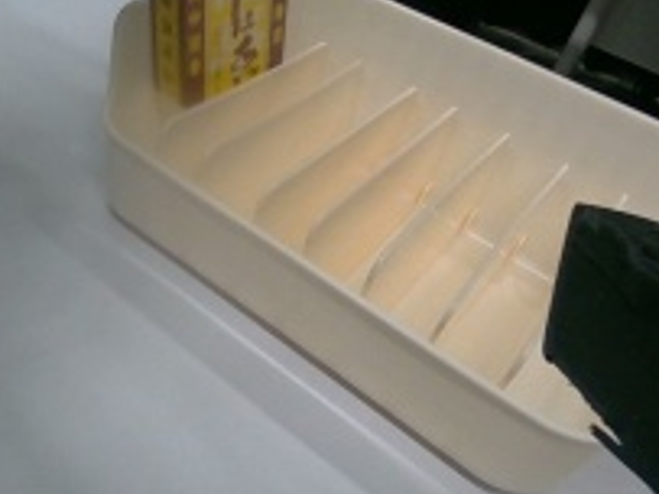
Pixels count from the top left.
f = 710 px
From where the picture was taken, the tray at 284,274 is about 26.2 centimetres away.
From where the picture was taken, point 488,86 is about 33.5 centimetres away.
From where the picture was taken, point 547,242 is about 34.3 centimetres away.
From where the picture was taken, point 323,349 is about 27.5 centimetres away.
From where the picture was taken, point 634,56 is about 174.0 centimetres away.
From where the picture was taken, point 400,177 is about 30.6 centimetres away.
